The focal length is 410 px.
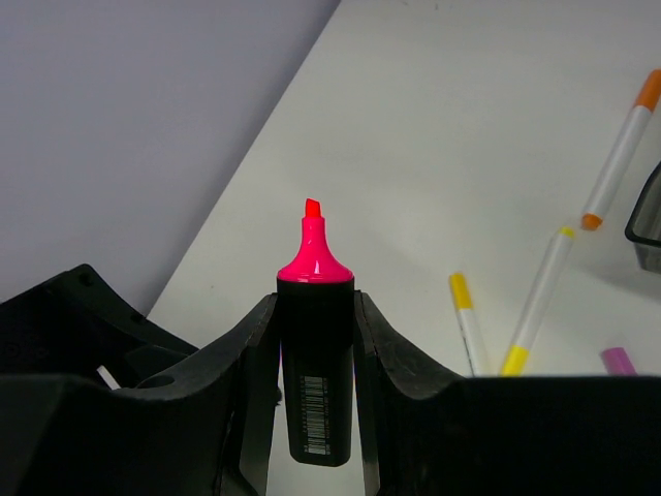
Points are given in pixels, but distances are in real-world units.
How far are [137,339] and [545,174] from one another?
30.7cm

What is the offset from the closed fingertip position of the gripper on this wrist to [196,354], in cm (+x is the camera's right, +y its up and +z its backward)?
(-2.5, -0.4, 5.8)

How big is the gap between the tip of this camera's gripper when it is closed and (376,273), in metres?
0.240

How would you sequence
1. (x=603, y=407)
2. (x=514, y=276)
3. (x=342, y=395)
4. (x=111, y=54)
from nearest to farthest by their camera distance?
(x=603, y=407)
(x=342, y=395)
(x=514, y=276)
(x=111, y=54)

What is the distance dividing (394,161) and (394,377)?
1.199 feet

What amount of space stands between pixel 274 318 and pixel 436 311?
0.786ft

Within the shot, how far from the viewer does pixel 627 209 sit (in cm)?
27.7

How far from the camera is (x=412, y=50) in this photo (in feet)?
1.500

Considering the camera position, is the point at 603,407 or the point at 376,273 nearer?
the point at 603,407

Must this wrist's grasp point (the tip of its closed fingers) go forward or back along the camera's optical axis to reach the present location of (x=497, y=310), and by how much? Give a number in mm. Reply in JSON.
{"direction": "forward", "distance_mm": 158}

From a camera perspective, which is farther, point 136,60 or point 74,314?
point 136,60

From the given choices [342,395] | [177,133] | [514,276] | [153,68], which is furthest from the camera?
[177,133]

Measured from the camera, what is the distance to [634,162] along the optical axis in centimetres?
28.4

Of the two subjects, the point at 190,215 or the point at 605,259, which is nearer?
the point at 605,259

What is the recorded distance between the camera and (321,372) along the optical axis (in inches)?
5.59

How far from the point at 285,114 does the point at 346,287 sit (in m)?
0.479

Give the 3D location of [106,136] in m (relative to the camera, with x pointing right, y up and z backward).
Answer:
(-0.278, 0.140, -0.498)

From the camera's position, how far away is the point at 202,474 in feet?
0.200

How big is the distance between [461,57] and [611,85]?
14.8 cm

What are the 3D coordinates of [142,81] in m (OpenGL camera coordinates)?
(-0.232, 0.207, -0.493)

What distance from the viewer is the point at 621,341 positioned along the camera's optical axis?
0.834ft

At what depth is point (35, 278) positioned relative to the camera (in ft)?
1.708

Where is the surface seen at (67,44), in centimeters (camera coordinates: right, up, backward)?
(-28.6, 22.2, -43.5)

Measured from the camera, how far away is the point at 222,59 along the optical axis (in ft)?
1.764

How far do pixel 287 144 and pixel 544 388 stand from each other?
53.3 centimetres

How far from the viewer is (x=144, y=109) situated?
19.99 inches

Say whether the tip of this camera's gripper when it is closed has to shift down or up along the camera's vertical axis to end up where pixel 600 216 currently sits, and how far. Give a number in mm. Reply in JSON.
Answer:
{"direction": "up", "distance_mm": 43}
